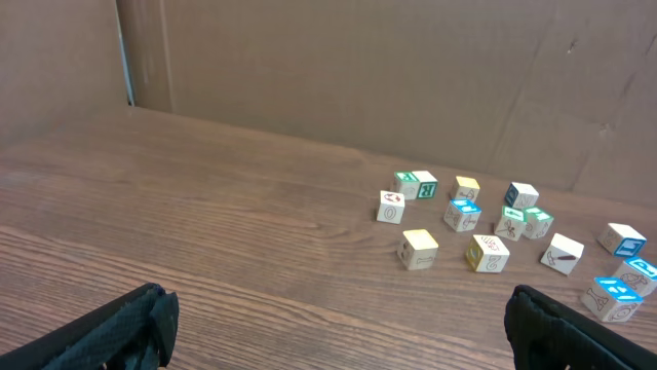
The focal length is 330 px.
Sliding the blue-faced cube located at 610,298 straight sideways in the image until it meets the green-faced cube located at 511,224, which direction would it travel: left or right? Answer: Left
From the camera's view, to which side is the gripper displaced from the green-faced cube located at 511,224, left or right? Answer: Left
